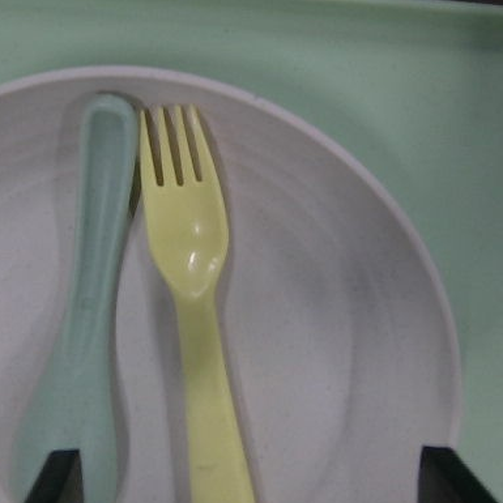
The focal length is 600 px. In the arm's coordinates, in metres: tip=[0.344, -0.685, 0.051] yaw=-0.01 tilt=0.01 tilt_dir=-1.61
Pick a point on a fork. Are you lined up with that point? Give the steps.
Fork: pixel (203, 328)
Where the gripper would land: (240, 414)
Gap right in the image ≈ -0.012 m
Gap up in the image ≈ 0.030 m
Image right, in the arm's axes = (cos(yaw), sin(yaw)) = (cos(-0.01), sin(-0.01)) = (1.000, -0.010)
Image up, in the arm's axes = (-sin(yaw), cos(yaw)) = (0.010, 1.000)
Move = gap right × image right + gap up × image up = -0.012 × (1.000, -0.010) + 0.030 × (0.010, 1.000) = (-0.012, 0.030) m
Goal = tip + move = (0.344, -0.685) + (-0.012, 0.030) = (0.332, -0.655) m
Length of the move = √((-0.012)² + 0.030²) = 0.032 m
Lined up (within 0.02 m)? 0.032 ≥ 0.02, so no
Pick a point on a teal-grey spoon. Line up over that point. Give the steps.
Teal-grey spoon: pixel (85, 328)
Where the gripper would land: (240, 414)
Gap right in the image ≈ -0.051 m
Gap up in the image ≈ 0.029 m
Image right, in the arm's axes = (cos(yaw), sin(yaw)) = (cos(-0.01), sin(-0.01)) = (1.000, -0.010)
Image up, in the arm's axes = (-sin(yaw), cos(yaw)) = (0.010, 1.000)
Move = gap right × image right + gap up × image up = -0.051 × (1.000, -0.010) + 0.029 × (0.010, 1.000) = (-0.051, 0.030) m
Goal = tip + move = (0.344, -0.685) + (-0.051, 0.030) = (0.293, -0.655) m
Length of the move = √((-0.051)² + 0.030²) = 0.059 m
Lined up before the move (within 0.02 m)? 0.059 ≥ 0.02, so no
